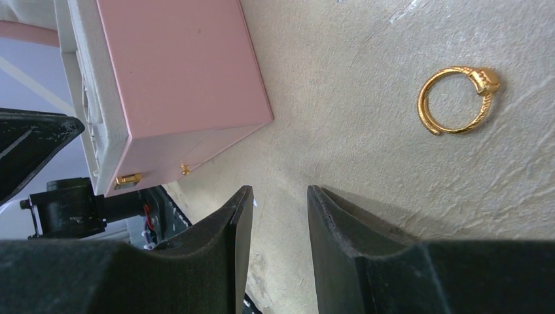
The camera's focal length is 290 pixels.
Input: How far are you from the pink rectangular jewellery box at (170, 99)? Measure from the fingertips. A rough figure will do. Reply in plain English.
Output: Distance is 3 inches.
